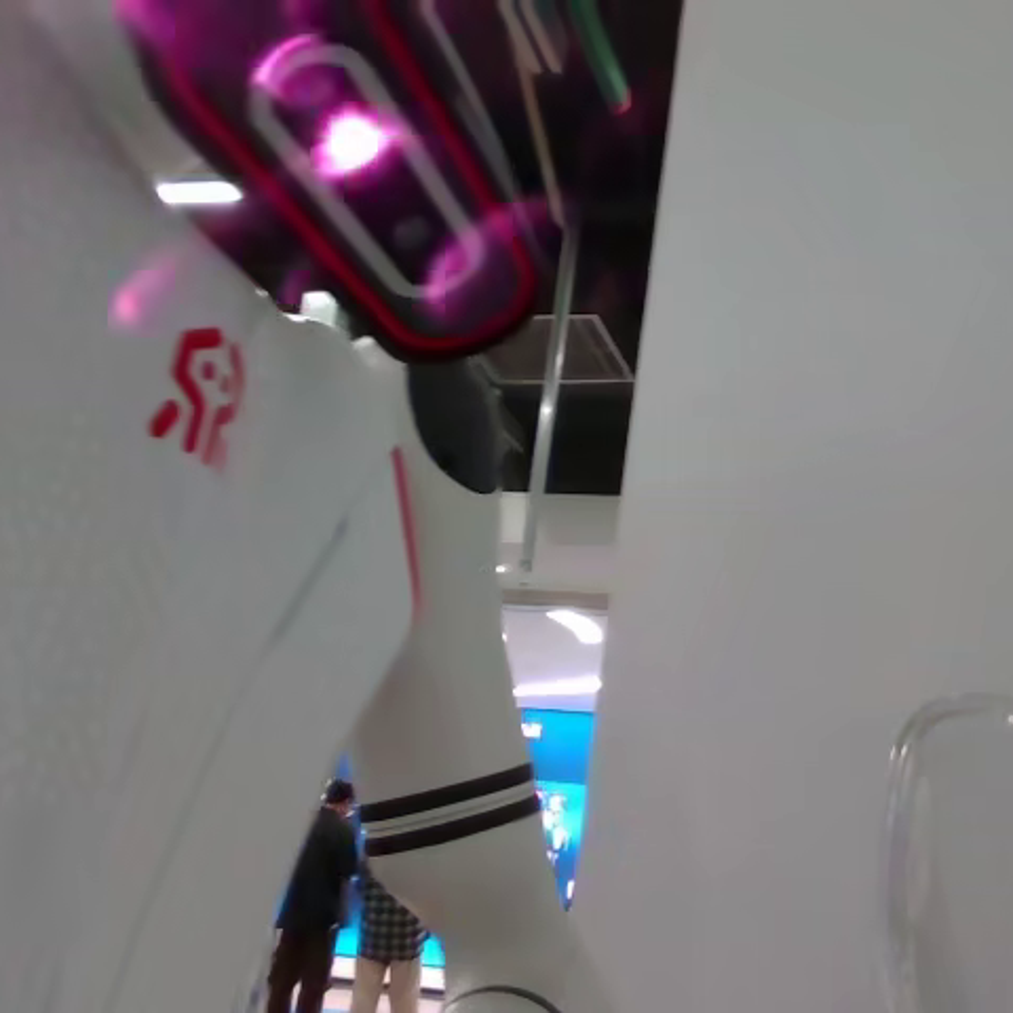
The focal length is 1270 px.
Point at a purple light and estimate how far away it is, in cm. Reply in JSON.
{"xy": [355, 138], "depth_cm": 25.4}
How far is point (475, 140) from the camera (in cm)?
27.3
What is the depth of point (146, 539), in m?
0.254
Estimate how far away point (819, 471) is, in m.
0.793
